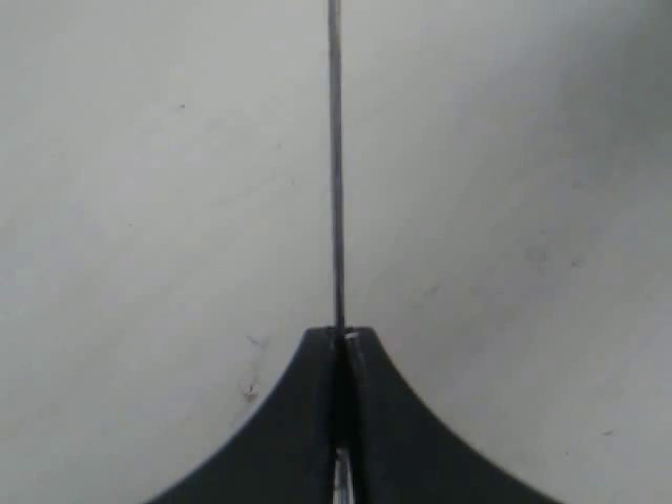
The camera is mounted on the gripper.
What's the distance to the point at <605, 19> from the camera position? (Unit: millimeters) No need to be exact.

210mm.

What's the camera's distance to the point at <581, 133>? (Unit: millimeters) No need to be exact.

208mm.

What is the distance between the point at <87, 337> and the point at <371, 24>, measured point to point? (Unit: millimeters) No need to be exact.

183mm.

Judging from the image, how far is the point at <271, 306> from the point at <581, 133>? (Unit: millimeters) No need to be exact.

144mm.

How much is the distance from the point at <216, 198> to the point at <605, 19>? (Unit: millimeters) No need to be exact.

176mm.

